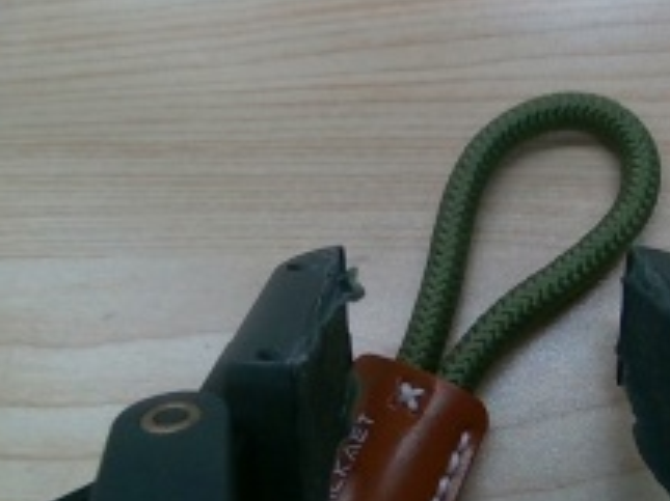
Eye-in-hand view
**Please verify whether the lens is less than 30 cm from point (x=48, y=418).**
yep

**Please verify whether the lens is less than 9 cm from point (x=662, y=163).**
nope

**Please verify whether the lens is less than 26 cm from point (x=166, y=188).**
yep

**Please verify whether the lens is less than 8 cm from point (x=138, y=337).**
nope

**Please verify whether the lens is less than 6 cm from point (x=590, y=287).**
nope

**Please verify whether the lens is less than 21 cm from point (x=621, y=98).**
yep

